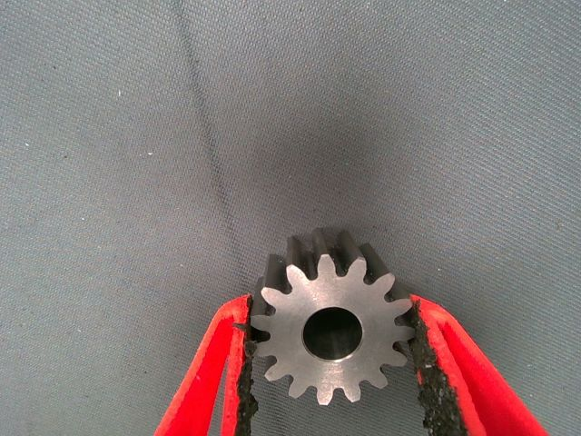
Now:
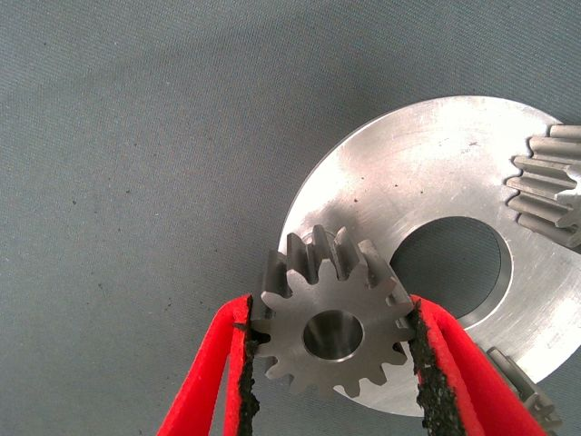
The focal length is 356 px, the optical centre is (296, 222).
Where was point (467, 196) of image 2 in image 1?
out of view
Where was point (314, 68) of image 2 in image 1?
out of view
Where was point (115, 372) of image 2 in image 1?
[560, 110]
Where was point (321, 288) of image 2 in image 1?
moved
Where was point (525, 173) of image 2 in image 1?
out of view
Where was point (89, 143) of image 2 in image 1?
out of view
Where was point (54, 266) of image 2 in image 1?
out of view
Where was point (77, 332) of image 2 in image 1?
[532, 27]
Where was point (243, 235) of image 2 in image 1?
out of view
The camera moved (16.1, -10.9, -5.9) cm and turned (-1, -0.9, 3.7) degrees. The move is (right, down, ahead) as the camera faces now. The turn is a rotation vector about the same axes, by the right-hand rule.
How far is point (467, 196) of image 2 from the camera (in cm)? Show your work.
Match in image 1: out of view, so can't triangulate
Estimated depth ≈ 13.5 cm
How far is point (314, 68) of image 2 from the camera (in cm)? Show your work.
Match in image 1: out of view, so can't triangulate
Estimated depth ≈ 12.8 cm
